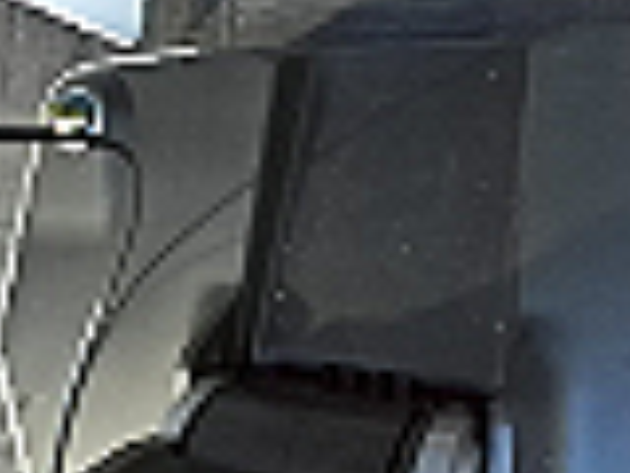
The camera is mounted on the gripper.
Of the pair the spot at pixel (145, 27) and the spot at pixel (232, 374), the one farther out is the spot at pixel (145, 27).
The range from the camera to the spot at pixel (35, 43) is 37.2 in.
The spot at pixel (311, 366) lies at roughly 18.8 in from the camera.
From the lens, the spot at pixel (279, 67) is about 20.4 in away.
